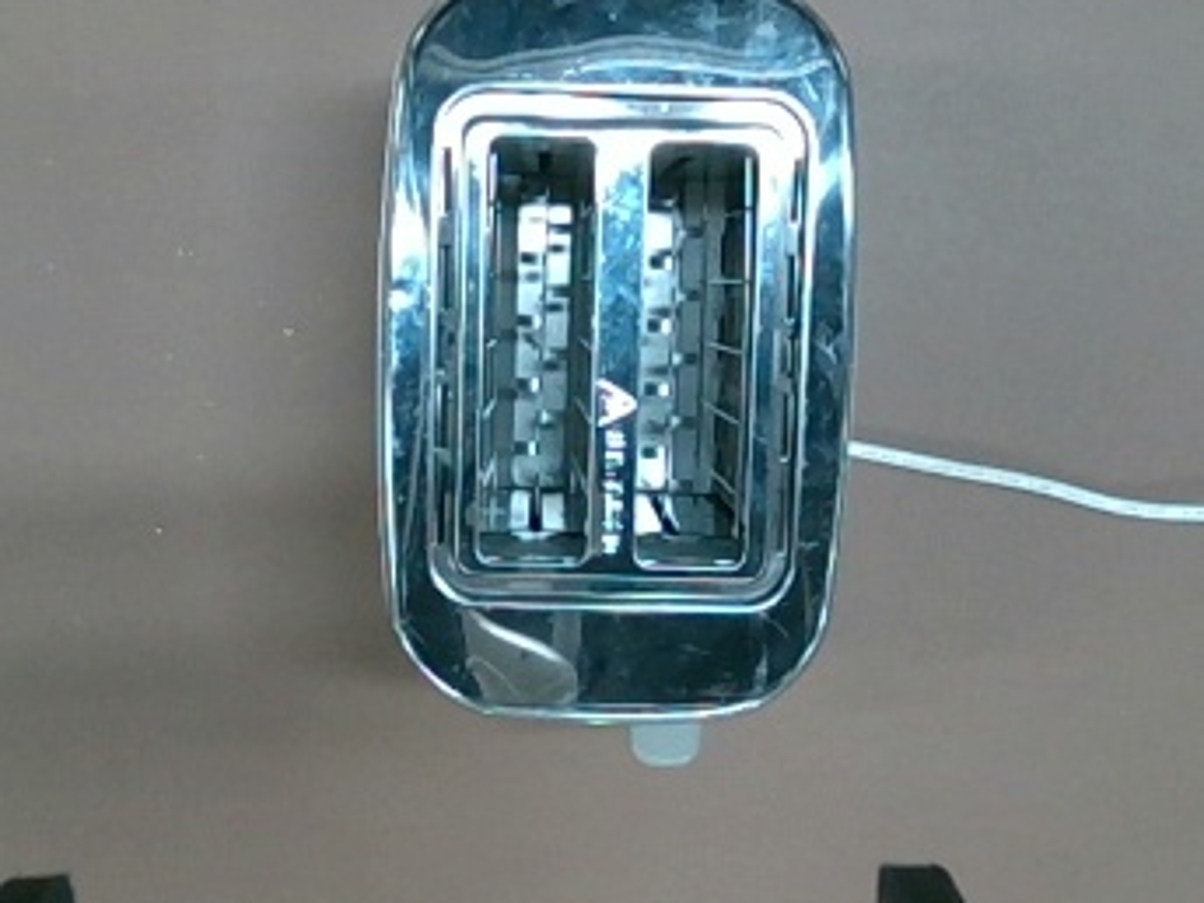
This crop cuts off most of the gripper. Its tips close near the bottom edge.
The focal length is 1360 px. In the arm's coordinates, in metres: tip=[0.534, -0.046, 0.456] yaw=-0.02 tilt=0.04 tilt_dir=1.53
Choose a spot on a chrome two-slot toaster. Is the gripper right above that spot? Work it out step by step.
Chrome two-slot toaster: pixel (610, 383)
Spot straight below the gripper: (531, 486)
Error right in the image ≈ 0.028 m
Error up in the image ≈ 0.045 m
Image right, in the arm's axes = (cos(yaw), sin(yaw)) = (cos(-0.02), sin(-0.02)) = (1.000, -0.020)
Image up, in the arm's axes = (-sin(yaw), cos(yaw)) = (0.020, 1.000)
Move = error right × image right + error up × image up = 0.028 × (1.000, -0.020) + 0.045 × (0.020, 1.000) = (0.029, 0.044) m
Target = tip + move = (0.534, -0.046) + (0.029, 0.044) = (0.563, -0.002) m
Length of the move = √(0.029² + 0.044²) = 0.053 m
Lined up (within 0.02 m)? 0.053 ≥ 0.02, so no
